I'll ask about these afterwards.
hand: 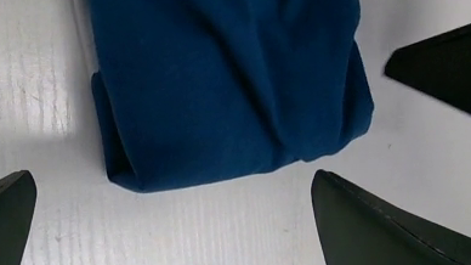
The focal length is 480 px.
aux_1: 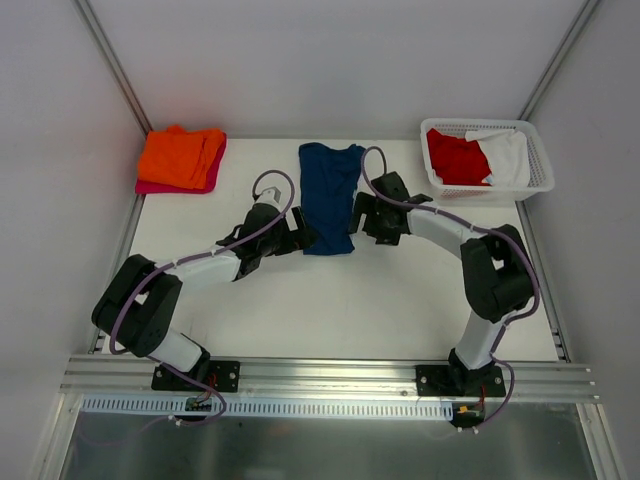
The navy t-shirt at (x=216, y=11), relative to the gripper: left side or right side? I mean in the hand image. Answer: right
